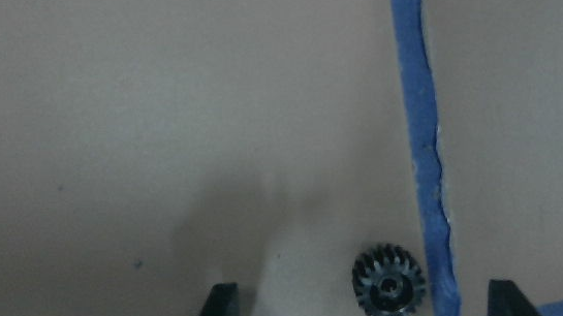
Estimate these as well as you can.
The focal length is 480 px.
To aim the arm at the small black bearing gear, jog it 0.3 inches right and 0.4 inches up.
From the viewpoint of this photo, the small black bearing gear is 5.9 inches away.
